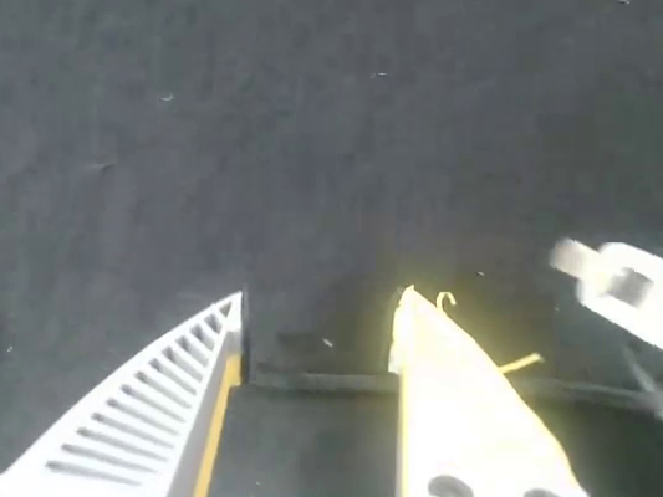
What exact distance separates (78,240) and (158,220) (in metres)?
0.025

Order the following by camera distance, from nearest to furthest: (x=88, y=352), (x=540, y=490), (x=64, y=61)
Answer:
(x=540, y=490), (x=88, y=352), (x=64, y=61)

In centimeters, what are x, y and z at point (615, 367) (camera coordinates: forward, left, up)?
(17.7, -8.5, -3.6)

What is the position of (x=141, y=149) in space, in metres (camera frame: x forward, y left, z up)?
(0.184, 0.063, 0.033)

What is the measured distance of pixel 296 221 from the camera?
0.182 meters

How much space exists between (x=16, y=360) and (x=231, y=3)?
0.140 m

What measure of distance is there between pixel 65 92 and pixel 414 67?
121 mm

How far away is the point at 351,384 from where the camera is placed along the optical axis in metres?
0.172

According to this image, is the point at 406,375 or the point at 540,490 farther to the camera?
the point at 406,375

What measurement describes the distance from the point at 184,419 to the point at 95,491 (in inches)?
0.83

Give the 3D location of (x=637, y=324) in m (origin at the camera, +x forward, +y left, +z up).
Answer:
(0.117, -0.061, -0.015)

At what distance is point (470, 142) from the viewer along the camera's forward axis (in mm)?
193

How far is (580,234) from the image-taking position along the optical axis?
0.187m

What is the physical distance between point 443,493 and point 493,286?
115 mm

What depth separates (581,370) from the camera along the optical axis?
0.580 ft

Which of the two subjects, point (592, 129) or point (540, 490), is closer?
point (540, 490)

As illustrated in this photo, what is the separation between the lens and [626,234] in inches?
7.39

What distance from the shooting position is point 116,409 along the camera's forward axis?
92mm

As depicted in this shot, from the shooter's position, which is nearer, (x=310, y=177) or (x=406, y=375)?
(x=406, y=375)

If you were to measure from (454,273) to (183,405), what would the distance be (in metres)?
0.108

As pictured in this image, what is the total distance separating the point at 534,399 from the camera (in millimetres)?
173

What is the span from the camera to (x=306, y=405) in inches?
6.68

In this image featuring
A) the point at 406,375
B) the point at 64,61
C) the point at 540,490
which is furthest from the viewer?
the point at 64,61
